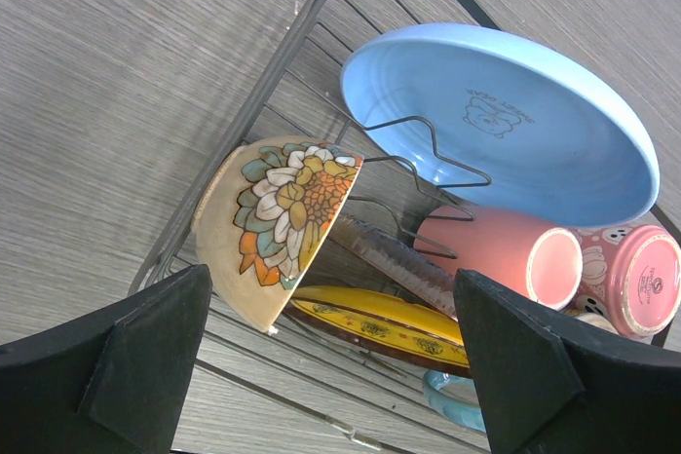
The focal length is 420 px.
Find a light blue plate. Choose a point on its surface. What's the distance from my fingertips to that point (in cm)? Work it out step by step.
Where the fingertips would meet: pixel (328, 273), depth: about 14.9 cm
Light blue plate: pixel (534, 123), depth: about 25.8 cm
Ahead = object depth - fingertip depth = 25.8 - 14.9 = 10.9 cm
Right of the fingertips: about 12.4 cm
Down from the fingertips: about -7.9 cm
Straight-line distance = sqrt(ahead^2 + right^2 + down^2) = sqrt(10.9^2 + 12.4^2 + (-7.9)^2) = 18.3 cm
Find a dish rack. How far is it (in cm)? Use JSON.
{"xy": [391, 380], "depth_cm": 37.5}
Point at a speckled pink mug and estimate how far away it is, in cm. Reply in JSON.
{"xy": [631, 285], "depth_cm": 29.6}
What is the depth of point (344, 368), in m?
0.353
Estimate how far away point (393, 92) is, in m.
0.289
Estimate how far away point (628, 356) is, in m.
0.065
